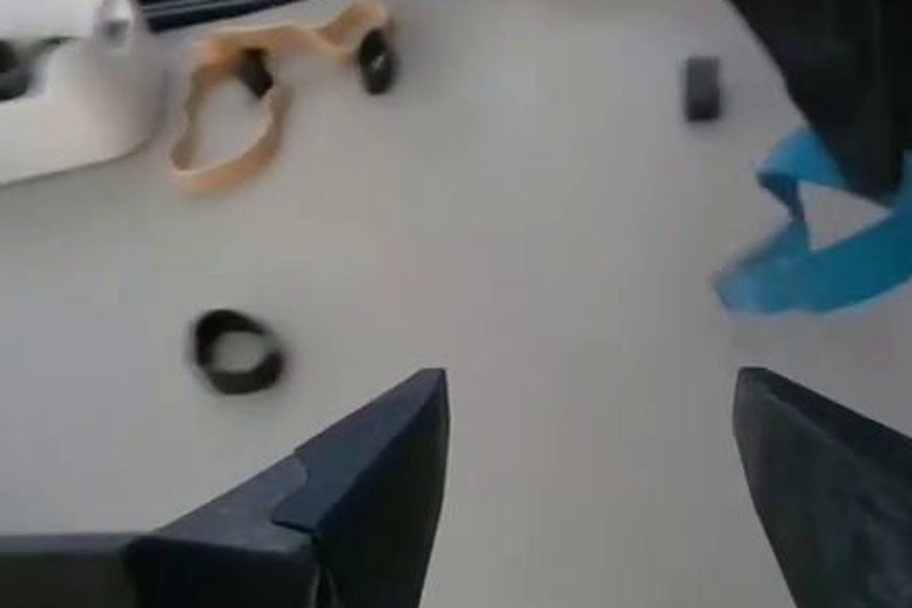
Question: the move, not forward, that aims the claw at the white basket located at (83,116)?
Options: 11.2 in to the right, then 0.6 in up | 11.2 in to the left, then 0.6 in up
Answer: 11.2 in to the left, then 0.6 in up

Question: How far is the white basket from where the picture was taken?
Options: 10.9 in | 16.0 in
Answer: 16.0 in

